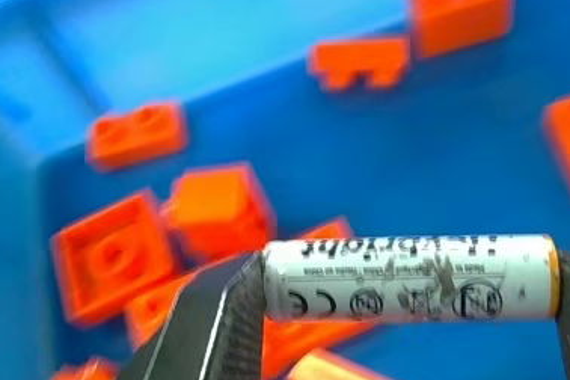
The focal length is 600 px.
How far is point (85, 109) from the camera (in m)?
0.211
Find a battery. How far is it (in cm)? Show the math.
Location: (409, 284)
Edge pixels: (265, 282), (559, 275)
Span in the image = sqrt((559 - 265)^2 + (282 - 275)^2) = 294 px
Physical span: about 4.8 cm
Distance = focal length * physical span / span in the image = 600 * 4.8 / 294 = 9.8 cm
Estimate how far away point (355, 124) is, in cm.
19.6
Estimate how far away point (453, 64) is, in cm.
19.9
